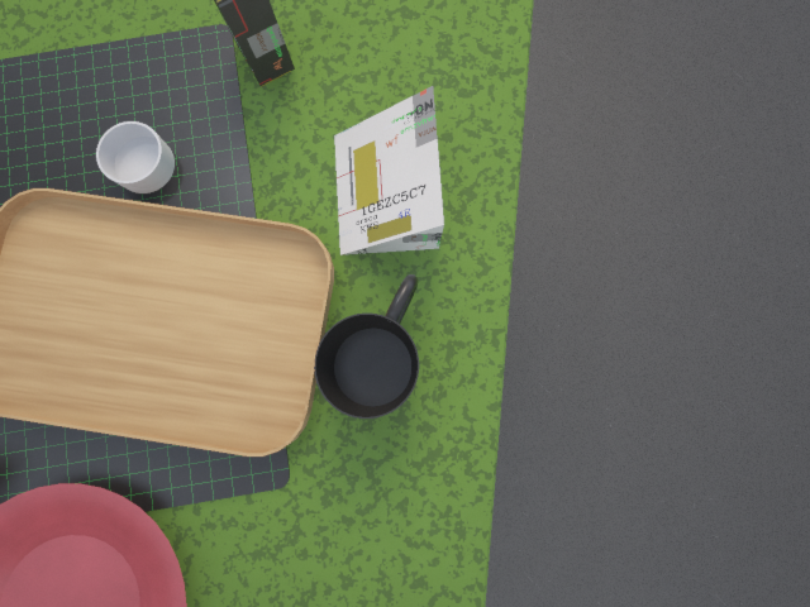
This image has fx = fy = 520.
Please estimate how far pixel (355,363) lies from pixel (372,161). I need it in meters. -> 0.16
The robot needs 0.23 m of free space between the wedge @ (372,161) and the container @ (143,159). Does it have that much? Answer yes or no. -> No.
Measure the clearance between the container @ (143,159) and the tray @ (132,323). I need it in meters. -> 0.01
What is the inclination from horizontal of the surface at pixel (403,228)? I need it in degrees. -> 39
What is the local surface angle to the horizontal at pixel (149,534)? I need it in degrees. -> 15
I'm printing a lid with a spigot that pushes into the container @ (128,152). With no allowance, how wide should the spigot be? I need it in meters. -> 0.05
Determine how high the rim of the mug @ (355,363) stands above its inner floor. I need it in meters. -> 0.06
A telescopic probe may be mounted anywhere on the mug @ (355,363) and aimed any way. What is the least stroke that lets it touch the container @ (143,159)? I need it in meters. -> 0.20
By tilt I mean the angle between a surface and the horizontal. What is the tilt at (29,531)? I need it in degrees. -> 21
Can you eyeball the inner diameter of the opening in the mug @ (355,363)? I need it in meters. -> 0.07
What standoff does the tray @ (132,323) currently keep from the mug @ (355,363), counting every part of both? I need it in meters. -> 0.01
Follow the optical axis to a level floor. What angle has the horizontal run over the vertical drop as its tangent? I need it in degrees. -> 8
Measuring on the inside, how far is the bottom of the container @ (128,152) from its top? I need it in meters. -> 0.02
